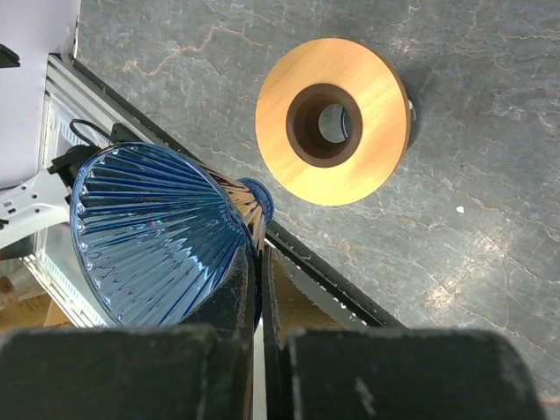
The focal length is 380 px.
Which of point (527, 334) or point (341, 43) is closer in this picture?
point (341, 43)

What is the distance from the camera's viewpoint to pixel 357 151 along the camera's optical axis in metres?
0.27

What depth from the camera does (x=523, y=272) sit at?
36.8 cm

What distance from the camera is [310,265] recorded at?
0.51 m

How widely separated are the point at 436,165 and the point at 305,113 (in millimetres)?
166

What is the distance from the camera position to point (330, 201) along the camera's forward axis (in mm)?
293

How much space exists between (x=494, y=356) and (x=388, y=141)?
0.780 ft

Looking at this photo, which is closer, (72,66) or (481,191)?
(481,191)

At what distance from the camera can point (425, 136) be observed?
0.38 meters

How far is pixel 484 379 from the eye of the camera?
0.105ft

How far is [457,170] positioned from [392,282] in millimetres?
146

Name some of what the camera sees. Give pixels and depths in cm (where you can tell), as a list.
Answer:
- dripper (157, 228): 17.2 cm
- wooden ring (373, 104)

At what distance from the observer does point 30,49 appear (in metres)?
0.65

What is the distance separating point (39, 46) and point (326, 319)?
0.79 m

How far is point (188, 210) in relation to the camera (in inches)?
6.81

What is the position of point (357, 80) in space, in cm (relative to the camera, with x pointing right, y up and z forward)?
(5.2, 8.7, 25.7)

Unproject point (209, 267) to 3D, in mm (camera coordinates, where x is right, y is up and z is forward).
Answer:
(-33, -27, 175)

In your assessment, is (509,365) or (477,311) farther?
(477,311)
